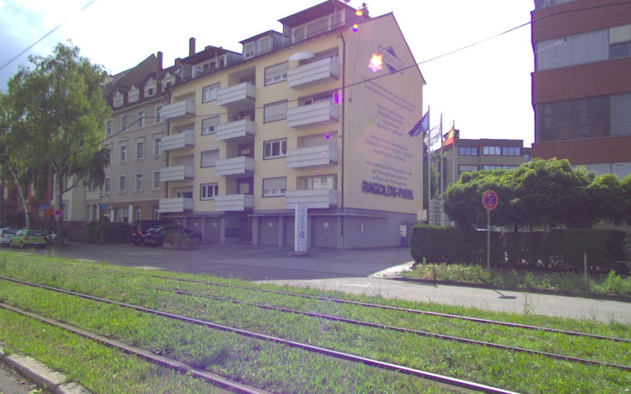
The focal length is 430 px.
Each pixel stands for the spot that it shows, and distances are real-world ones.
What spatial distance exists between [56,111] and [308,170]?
1939cm

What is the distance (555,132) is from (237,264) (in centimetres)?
2295

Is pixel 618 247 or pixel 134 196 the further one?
pixel 134 196

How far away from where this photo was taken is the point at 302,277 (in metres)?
14.8

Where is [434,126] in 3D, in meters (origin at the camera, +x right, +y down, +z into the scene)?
(5.88, -3.40, 21.50)

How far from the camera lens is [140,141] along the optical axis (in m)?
43.6

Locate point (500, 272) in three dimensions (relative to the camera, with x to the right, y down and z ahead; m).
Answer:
(7.01, 2.78, 16.32)

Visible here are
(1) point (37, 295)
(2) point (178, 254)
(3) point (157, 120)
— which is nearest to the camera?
(1) point (37, 295)

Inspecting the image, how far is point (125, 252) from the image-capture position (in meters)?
28.7

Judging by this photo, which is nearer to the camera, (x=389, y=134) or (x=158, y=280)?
(x=158, y=280)

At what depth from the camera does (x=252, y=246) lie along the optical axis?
1290 inches

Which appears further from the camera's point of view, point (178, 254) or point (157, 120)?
point (157, 120)

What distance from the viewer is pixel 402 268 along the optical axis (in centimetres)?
1785

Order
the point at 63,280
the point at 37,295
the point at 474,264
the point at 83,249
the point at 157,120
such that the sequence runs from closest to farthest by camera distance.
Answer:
1. the point at 37,295
2. the point at 63,280
3. the point at 474,264
4. the point at 83,249
5. the point at 157,120

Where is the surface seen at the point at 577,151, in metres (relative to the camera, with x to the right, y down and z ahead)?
(16.92, -2.86, 28.17)

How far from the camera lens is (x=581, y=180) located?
616 inches

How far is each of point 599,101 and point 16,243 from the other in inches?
1647

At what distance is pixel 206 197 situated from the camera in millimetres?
36848

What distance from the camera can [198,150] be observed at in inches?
1484

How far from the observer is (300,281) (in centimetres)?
1345

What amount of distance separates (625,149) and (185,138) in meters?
32.3

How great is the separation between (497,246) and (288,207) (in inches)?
625

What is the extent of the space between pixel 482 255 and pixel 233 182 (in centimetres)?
2371
